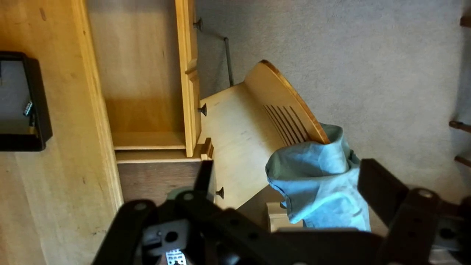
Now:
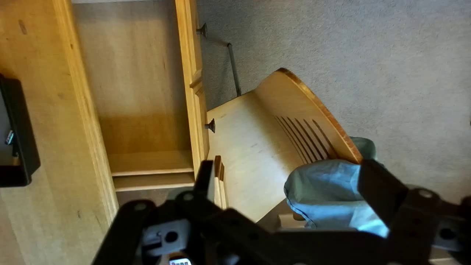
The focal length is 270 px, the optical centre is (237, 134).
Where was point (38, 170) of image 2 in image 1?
[50, 140]
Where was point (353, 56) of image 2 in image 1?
[342, 55]
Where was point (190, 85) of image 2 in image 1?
[185, 72]
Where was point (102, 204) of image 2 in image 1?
[104, 172]
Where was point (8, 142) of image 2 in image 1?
[26, 114]
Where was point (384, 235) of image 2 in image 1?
[345, 206]
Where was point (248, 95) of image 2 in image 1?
[239, 86]
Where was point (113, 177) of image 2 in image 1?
[115, 150]
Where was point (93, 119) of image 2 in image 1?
[99, 96]
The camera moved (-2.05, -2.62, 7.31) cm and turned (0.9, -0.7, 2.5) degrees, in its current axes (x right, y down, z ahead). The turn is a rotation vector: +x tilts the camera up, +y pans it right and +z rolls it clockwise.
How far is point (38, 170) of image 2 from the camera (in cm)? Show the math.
In image 1: (50, 140)
Lens distortion: small
With the camera's turn undone = (50, 140) rotated by (-0.9, 0.7, -2.5) degrees = (55, 152)
Shift in y = 152 - 170 = -18 px
Pixels from centre = 152 - 134 = 18 px
Depth = (focal length * move down - pixels from centre * move ahead) / shift = (270 * (-2.62) - 18 * 7.31) / (-18) = (-707.4 - 131.58) / (-18) = -838.98 / (-18) = 46.6 cm
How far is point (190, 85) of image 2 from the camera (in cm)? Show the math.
In image 1: (185, 72)
Lens distortion: small
With the camera's turn undone = (185, 72) rotated by (-0.9, 0.7, -2.5) degrees = (186, 79)
Shift in y = 79 - 85 = -6 px, too small to triangulate
Estimated depth ~ 47.1 cm
